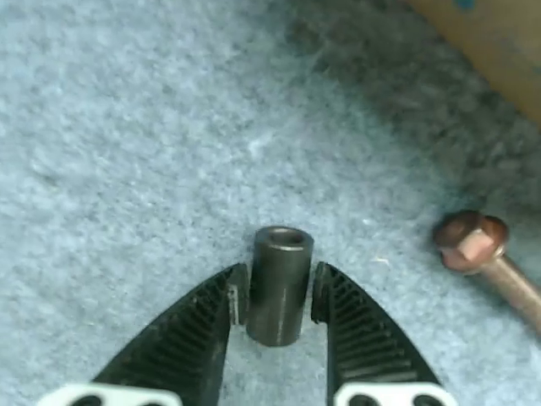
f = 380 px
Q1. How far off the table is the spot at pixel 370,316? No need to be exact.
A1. 1 inch.

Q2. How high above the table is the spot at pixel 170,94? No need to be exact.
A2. 0 inches.

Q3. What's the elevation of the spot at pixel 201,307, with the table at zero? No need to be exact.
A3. 1 inch.

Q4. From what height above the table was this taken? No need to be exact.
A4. 4 inches.

